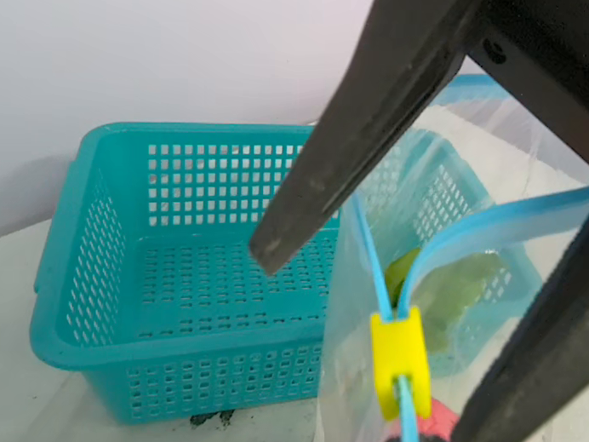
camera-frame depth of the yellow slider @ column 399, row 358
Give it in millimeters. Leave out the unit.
96

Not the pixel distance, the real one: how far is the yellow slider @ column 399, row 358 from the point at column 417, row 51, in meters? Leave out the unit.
0.048

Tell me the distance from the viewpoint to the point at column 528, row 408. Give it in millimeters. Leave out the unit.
95

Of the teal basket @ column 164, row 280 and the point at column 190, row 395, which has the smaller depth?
point at column 190, row 395

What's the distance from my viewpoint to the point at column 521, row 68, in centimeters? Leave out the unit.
13.2

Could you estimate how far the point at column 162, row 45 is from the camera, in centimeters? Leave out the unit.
63.9

